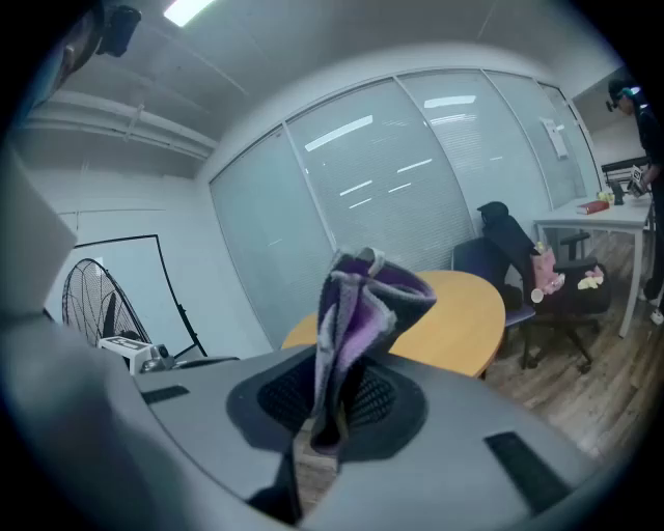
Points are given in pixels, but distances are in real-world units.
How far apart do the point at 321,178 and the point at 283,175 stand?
35.3 centimetres

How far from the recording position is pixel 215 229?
147.7 cm

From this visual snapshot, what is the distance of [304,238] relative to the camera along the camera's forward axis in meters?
1.290

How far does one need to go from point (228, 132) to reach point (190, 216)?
44.55 inches

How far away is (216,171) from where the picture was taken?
4.480 feet

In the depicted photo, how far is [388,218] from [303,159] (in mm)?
863

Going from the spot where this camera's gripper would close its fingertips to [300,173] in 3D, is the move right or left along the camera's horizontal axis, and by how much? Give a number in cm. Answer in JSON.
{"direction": "left", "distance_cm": 27.3}

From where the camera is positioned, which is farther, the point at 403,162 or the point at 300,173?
the point at 300,173

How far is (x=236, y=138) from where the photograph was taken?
1.267m

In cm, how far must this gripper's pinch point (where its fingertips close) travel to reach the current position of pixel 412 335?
47.5

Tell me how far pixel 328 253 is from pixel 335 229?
201mm

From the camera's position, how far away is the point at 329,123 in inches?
41.91

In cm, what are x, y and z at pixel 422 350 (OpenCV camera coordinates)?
(25.5, 24.6, 38.0)

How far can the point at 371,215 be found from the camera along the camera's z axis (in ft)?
3.740

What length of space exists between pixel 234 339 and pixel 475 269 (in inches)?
100.00

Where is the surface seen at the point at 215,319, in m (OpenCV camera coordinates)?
(-1.529, 0.725, 1.680)

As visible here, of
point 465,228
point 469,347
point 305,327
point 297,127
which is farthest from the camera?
point 297,127

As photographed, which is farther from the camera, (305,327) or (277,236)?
(277,236)

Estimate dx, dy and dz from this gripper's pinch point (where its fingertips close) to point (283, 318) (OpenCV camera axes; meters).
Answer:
(-0.494, 0.501, 1.382)

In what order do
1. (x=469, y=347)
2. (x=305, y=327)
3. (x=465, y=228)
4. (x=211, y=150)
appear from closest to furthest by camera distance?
(x=469, y=347)
(x=305, y=327)
(x=465, y=228)
(x=211, y=150)

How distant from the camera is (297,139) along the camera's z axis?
1.146 metres

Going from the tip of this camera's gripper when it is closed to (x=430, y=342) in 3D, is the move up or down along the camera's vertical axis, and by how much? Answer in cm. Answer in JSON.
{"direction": "down", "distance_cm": 18.1}

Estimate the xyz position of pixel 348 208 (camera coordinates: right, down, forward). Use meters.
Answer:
(0.112, -0.427, 1.171)

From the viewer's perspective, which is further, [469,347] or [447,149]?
[447,149]

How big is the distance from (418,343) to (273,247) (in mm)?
1316

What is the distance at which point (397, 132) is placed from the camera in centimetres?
96.6

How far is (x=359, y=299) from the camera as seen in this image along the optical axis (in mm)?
81
